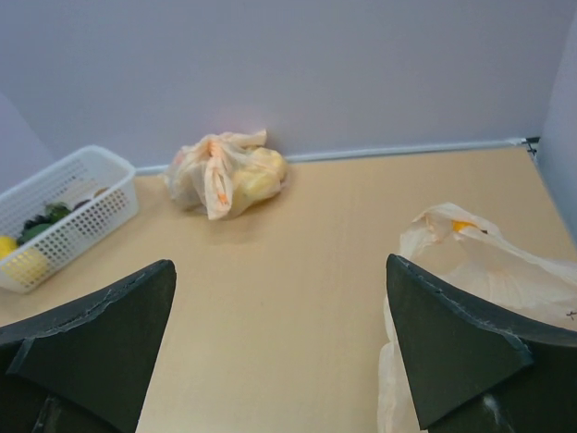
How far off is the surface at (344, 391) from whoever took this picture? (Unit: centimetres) About 43.9 centimetres
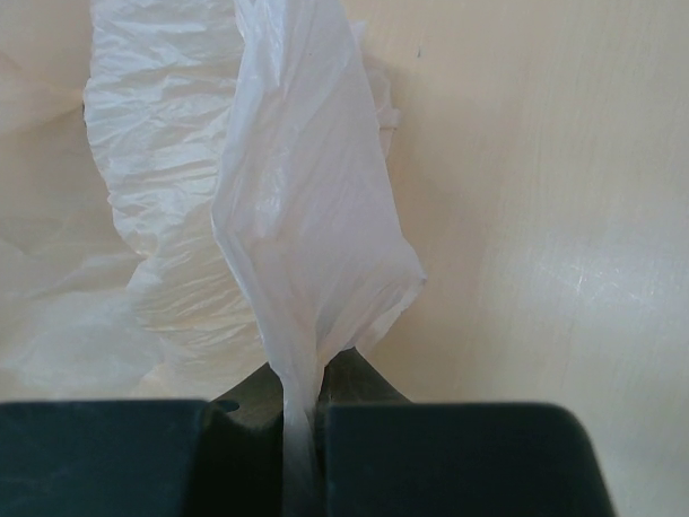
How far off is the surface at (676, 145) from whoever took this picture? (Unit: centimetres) About 21.1 centimetres
